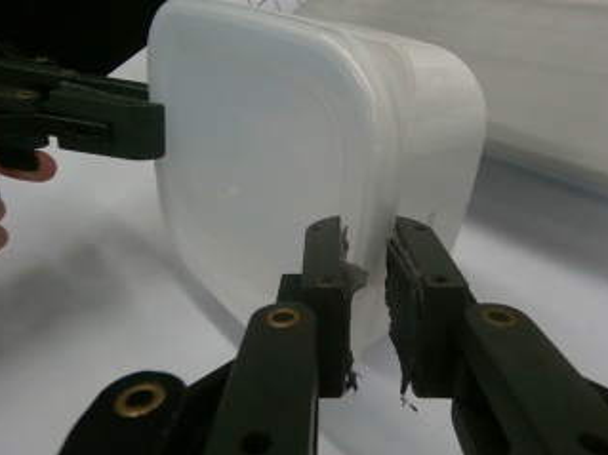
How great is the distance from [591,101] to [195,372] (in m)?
0.25

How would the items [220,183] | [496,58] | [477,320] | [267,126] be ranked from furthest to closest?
[496,58], [220,183], [267,126], [477,320]

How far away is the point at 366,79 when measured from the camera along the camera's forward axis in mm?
85

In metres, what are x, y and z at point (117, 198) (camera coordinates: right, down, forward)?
(-0.137, -0.021, 0.315)

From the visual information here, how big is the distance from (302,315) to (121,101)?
0.481ft

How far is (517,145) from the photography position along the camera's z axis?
0.20 m

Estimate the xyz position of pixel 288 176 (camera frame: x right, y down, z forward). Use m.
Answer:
(-0.004, -0.016, 0.128)

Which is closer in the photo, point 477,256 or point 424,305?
point 424,305

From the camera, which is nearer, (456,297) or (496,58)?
(456,297)

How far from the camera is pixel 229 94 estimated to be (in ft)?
0.47

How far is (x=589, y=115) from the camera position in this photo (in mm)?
201

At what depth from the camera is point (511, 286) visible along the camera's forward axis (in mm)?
179

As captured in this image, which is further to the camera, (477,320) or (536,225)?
(536,225)

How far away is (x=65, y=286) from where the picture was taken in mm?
277

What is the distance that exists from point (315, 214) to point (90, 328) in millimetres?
193

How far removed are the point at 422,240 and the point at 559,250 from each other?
0.13 m

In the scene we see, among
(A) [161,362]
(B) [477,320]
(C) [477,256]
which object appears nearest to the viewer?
(B) [477,320]

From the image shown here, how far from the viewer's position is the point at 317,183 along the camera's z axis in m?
0.11

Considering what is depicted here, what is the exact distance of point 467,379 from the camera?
6.9 cm

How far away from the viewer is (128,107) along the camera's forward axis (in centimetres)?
17.3

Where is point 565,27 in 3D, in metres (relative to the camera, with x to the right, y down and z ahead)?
(0.161, -0.124, 0.244)

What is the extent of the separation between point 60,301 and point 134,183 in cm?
9.7

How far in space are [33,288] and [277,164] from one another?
0.777 ft
